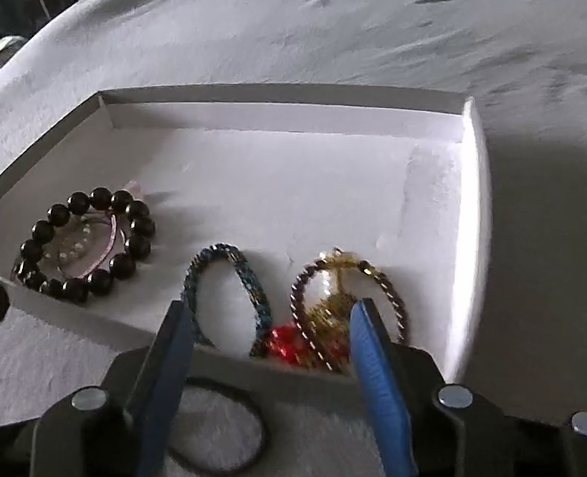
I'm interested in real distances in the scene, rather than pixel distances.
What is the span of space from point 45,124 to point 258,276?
12.69 inches

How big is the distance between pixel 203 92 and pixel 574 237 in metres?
0.259

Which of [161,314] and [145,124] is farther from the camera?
[145,124]

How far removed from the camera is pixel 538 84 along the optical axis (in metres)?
0.330

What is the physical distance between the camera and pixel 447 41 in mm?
407

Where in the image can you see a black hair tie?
[219,431]

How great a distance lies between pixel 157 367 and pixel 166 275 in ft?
0.474

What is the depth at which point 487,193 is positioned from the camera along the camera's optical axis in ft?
0.618

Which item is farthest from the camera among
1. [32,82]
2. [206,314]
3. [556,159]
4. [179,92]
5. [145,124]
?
[32,82]

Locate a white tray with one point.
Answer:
[472, 192]

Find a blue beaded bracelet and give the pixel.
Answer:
[226, 288]

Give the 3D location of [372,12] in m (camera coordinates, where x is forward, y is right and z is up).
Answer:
(0.486, 0.098, 0.266)

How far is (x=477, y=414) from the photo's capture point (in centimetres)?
7.4

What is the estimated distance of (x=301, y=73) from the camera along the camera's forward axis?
0.390m

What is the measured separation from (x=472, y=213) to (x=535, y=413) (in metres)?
0.097

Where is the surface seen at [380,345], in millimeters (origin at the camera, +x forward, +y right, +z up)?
(99, 20, -24)

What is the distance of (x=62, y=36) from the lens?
0.584 m

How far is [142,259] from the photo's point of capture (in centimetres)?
23.8

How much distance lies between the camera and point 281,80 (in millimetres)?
385

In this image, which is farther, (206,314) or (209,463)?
(206,314)

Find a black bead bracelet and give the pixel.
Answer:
[87, 244]
